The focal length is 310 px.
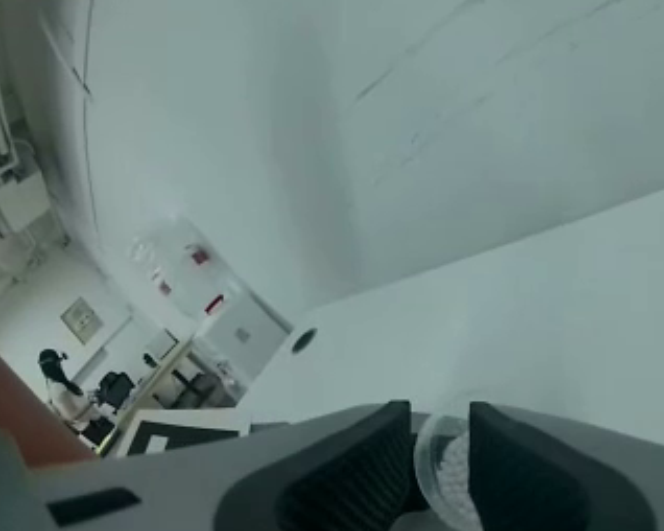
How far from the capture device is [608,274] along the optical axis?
0.212 meters

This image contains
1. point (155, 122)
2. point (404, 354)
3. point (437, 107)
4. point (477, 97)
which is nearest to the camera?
point (404, 354)

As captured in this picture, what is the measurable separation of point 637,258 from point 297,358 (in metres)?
0.567

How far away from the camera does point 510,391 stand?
0.732ft

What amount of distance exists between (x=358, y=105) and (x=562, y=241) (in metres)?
0.476

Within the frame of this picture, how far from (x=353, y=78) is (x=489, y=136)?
287mm

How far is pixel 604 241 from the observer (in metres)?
0.241

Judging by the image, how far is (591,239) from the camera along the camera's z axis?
0.841 feet

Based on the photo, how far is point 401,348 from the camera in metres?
0.393

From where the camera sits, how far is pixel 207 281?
1.492 metres

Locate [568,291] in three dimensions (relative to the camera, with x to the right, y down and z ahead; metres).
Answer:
(0.219, 0.028, 0.242)

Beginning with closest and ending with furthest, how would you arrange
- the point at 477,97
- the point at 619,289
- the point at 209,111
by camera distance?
the point at 619,289 < the point at 477,97 < the point at 209,111

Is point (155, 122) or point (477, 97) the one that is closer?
point (477, 97)

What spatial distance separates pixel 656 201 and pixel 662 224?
0.144ft

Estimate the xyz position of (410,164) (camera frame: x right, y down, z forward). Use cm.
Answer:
(15.2, -20.7, 61.1)

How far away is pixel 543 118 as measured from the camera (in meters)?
0.395

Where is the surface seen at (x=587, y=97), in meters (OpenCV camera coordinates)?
(0.367, -0.260, 0.332)

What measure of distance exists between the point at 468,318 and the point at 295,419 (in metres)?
0.297

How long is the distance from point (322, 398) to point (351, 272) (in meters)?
0.548

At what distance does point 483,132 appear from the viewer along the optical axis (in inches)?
18.75

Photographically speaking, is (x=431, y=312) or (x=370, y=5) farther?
(x=370, y=5)

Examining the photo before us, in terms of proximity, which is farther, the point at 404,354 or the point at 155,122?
the point at 155,122

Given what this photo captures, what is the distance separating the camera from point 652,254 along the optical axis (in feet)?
0.600
